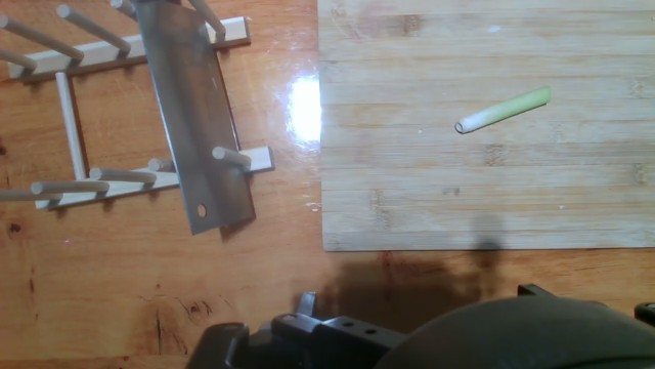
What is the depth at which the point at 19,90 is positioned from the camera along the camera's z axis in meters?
0.414

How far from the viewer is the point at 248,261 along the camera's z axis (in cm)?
41.6

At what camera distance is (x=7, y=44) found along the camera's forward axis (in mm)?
418

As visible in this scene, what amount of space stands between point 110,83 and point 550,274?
16.58 inches

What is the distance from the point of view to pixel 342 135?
1.294 ft

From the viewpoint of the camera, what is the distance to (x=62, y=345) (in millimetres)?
428

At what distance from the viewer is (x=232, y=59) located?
0.400 meters

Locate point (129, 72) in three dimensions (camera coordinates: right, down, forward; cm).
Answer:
(-17.9, -10.0, 40.7)

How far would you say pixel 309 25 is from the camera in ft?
1.300

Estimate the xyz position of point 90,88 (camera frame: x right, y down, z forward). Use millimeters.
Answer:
(-214, -86, 409)

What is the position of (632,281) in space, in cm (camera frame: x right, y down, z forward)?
(26.3, 8.3, 40.9)

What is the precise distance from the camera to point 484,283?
1.338 feet

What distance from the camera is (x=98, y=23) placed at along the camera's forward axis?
40.2 cm
